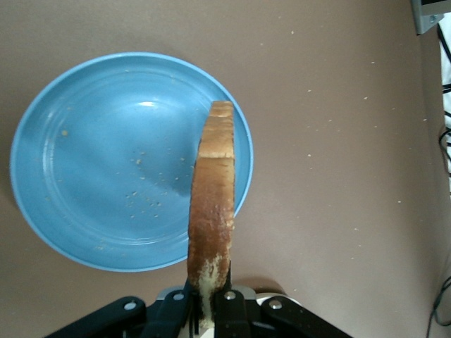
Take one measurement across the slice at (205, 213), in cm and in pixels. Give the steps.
True span ~ 1.8 cm
Edge pixels: (190, 212), (233, 215)
Apparent span = sqrt((233 - 190)**2 + (215 - 212)**2) = 43 px
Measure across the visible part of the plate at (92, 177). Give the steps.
True span ~ 19.2 cm
Edge pixels: (41, 238), (218, 82)
Apparent span = sqrt((218 - 41)**2 + (238 - 82)**2) = 236 px
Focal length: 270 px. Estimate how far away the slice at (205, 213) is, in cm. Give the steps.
Depth = focal length * true span / apparent span = 270 * 1.8 / 43 = 11.3 cm
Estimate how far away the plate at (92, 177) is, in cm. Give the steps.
Depth = focal length * true span / apparent span = 270 * 19.2 / 236 = 22.0 cm
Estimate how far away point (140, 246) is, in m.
0.272
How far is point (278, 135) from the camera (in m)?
0.309
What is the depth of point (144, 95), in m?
0.232
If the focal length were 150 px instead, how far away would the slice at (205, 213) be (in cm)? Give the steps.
Depth = focal length * true span / apparent span = 150 * 1.8 / 43 = 6.3 cm
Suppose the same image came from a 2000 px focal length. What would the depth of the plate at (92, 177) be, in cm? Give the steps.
Depth = focal length * true span / apparent span = 2000 * 19.2 / 236 = 162.7 cm
